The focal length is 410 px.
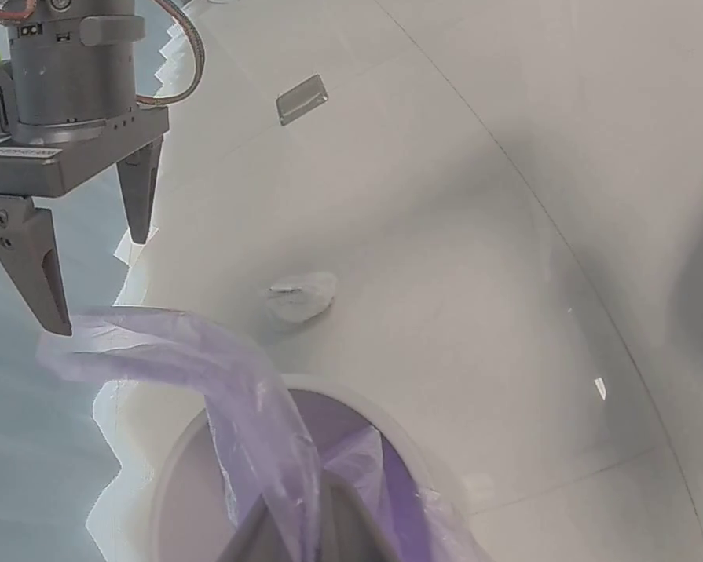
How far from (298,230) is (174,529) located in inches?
19.93

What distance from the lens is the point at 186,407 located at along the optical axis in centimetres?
63.2

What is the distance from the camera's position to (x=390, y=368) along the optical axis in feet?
1.680

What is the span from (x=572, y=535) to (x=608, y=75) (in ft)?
2.016

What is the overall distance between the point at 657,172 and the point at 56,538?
1.000 meters

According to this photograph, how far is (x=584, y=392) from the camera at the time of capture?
0.396 meters

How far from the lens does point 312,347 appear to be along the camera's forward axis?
577 millimetres

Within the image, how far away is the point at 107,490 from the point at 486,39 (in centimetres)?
105.4

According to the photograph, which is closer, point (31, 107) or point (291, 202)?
point (31, 107)

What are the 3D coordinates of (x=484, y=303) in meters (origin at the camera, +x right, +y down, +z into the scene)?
(0.163, 0.028, 0.491)

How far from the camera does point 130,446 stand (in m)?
0.641

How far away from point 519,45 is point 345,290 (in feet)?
1.715

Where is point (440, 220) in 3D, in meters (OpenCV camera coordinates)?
(0.125, -0.083, 0.565)

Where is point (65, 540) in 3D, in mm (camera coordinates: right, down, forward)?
(-436, 418, 476)

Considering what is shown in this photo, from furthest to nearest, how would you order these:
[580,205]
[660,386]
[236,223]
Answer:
[236,223] → [580,205] → [660,386]

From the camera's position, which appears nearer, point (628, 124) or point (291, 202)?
point (628, 124)

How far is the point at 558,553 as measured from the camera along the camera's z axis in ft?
1.106

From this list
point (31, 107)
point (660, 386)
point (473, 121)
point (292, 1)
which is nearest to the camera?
point (31, 107)

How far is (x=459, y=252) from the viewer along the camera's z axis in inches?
20.99

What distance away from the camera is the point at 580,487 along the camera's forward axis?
358mm

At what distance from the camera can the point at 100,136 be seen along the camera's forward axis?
0.475 ft

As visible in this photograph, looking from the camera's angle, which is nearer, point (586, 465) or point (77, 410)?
point (586, 465)

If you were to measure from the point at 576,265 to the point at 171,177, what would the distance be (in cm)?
90.3
